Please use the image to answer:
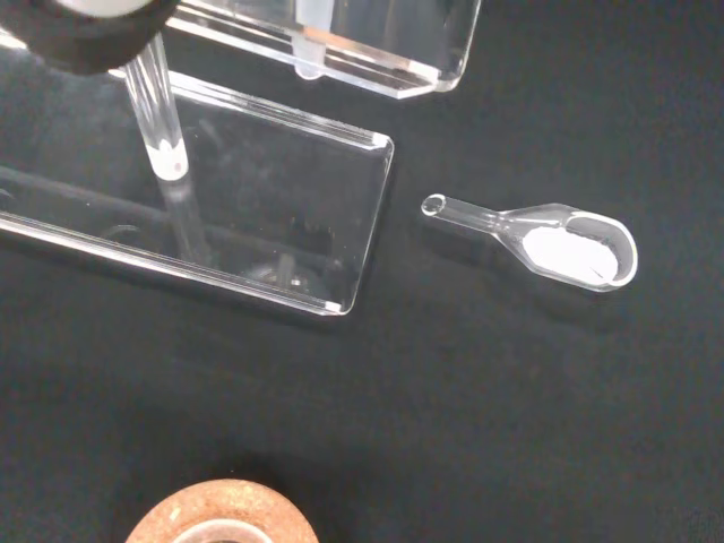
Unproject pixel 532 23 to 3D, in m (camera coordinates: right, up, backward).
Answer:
(0.091, 0.137, -0.382)

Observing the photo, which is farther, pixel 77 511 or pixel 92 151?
pixel 92 151

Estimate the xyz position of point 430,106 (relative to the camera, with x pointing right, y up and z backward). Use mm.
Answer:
(34, 86, -356)

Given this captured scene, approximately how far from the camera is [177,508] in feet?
0.84

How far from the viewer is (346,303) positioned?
31.8cm

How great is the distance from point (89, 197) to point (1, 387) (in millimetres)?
89

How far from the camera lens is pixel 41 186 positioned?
1.024ft

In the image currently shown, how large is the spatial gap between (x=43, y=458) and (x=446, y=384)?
0.563 feet

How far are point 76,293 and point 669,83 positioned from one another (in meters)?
0.32

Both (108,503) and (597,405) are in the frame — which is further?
(597,405)

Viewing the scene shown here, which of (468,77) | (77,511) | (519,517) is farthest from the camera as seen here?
(468,77)

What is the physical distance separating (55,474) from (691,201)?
0.33 m

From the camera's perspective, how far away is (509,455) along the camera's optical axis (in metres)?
0.31

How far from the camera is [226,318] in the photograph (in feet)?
1.01

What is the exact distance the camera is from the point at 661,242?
13.90 inches

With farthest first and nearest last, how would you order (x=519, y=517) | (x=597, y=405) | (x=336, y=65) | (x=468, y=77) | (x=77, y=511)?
(x=468, y=77)
(x=597, y=405)
(x=519, y=517)
(x=77, y=511)
(x=336, y=65)

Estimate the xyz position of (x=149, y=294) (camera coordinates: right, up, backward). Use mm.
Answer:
(-95, -10, -307)

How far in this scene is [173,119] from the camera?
280 millimetres

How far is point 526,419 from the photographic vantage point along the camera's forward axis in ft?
1.03

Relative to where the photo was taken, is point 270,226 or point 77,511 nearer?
point 77,511

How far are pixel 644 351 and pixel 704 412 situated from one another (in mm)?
39

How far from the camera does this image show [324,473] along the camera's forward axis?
29.5cm

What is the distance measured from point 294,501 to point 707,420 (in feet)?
0.64
